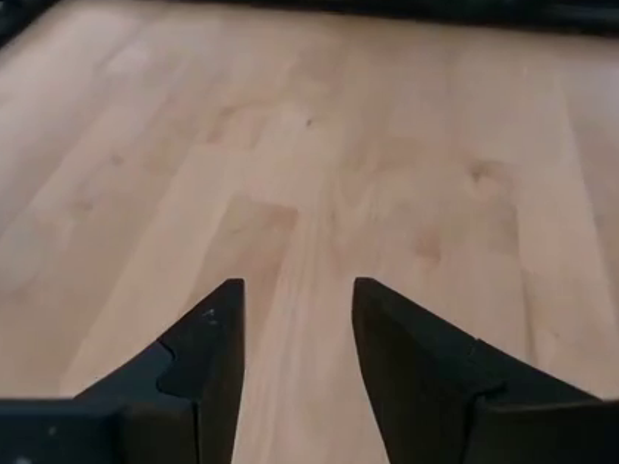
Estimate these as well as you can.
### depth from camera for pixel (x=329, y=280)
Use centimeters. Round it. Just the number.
29

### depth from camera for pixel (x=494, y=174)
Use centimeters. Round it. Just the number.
35

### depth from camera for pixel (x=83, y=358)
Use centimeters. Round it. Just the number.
25

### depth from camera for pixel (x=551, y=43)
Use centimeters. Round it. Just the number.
48

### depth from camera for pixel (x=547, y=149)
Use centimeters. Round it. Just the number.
37

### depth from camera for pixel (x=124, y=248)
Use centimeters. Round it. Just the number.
30

